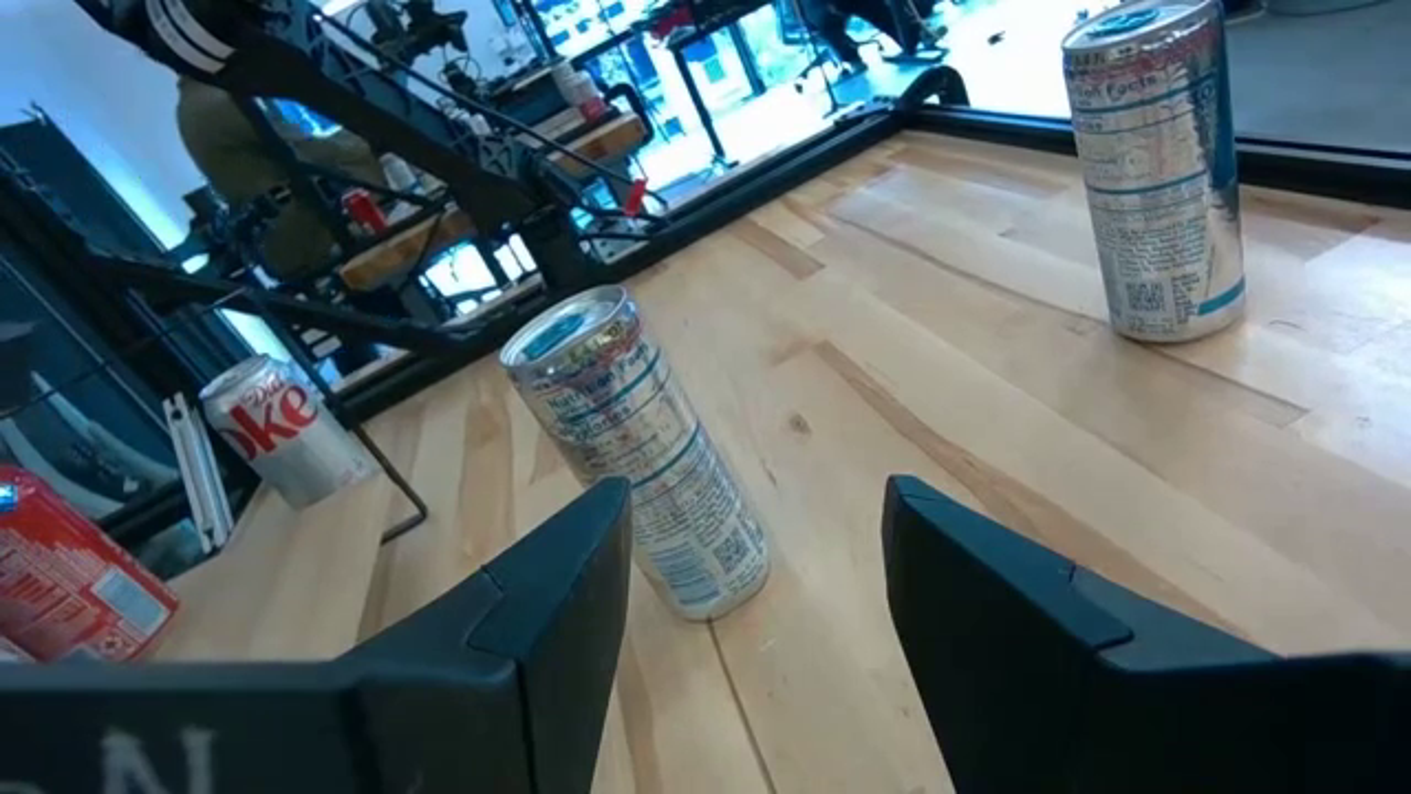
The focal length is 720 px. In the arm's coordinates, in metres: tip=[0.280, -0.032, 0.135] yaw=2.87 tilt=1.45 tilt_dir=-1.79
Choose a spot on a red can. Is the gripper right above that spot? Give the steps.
Red can: pixel (84, 605)
Where the gripper would land: below the image
Offset right in the image ≈ -0.381 m
Offset up in the image ≈ 0.183 m
Image right, in the arm's axes = (cos(yaw), sin(yaw)) = (cos(2.87), sin(2.87)) = (-0.963, 0.268)
Image up, in the arm's axes = (-sin(yaw), cos(yaw)) = (-0.268, -0.963)
Move = offset right * image right + offset up * image up = -0.381 * (-0.963, 0.268) + 0.183 * (-0.268, -0.963) = (0.318, -0.278) m
Target = tip + move = (0.280, -0.032) + (0.318, -0.278) = (0.598, -0.310) m
Length of the move = sqrt(0.318^2 + (-0.278)^2) = 0.422 m
Lined up (within 0.02 m)? 0.422 >= 0.02, so no
